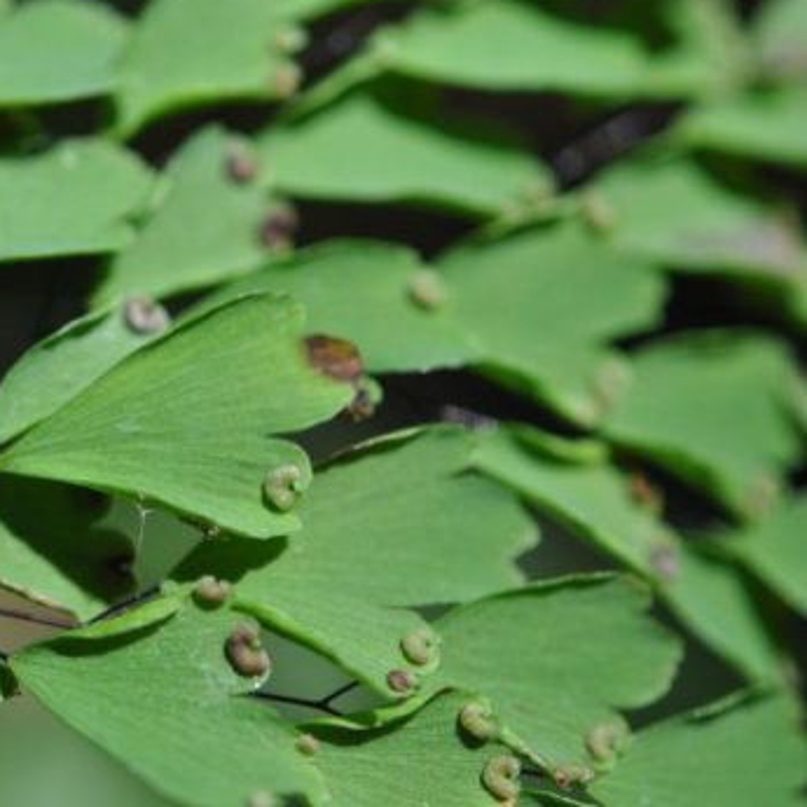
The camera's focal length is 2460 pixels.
Which one's further back, the green leaflet at pixel [560, 47] or the leaf at pixel [195, 422]?
=> The green leaflet
Which is closer to where the photo was taken from, point [555, 8] or point [45, 436]?
=> Point [45, 436]
Roughly how far is point [532, 599] from the green leaflet at pixel [560, 47] in the actual scene?
=> 0.034 metres
Please compute the straight-line distance between the leaf at pixel [195, 422] and point [19, 223].
=> 0.013 metres
How far does the camera sit from point [532, 599]?
=> 0.097 metres
If you measured straight from point [45, 436] to point [555, 8] with a ruler, what would you get?
=> 0.041 metres
